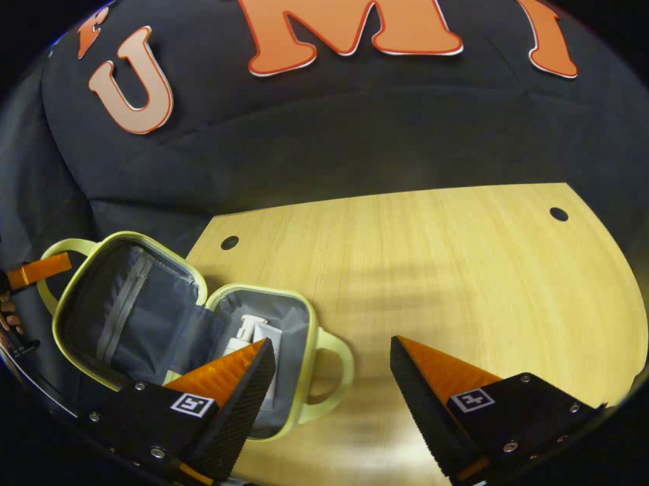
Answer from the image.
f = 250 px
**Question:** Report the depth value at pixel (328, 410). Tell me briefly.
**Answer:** Roughly 0.257m from the viewpoint.

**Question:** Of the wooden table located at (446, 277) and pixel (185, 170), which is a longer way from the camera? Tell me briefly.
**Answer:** Pixel (185, 170) is farther.

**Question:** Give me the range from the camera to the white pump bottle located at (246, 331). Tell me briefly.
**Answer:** That's 0.360m.

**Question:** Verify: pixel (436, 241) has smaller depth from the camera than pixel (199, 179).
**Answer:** yep

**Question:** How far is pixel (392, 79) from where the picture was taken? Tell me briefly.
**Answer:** It's 0.318m away.

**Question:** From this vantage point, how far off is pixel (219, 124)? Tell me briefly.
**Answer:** Somewhere near 0.417m.

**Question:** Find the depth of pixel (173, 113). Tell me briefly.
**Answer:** About 0.375m from the camera.

